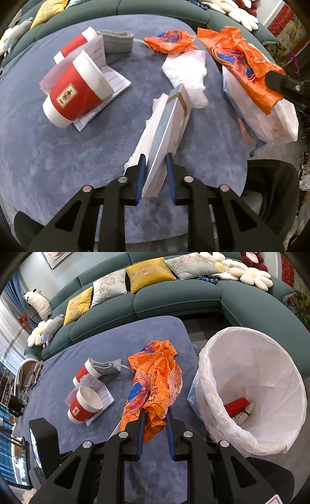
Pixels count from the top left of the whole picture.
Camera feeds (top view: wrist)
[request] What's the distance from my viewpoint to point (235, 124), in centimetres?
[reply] 19.5 cm.
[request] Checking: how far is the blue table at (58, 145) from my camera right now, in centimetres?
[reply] 13.8 cm.
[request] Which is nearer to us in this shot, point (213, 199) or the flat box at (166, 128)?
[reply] Point (213, 199).
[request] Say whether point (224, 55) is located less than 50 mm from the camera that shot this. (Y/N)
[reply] N.
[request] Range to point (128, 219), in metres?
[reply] 0.124 m.
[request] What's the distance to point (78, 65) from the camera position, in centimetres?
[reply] 10.0 cm.
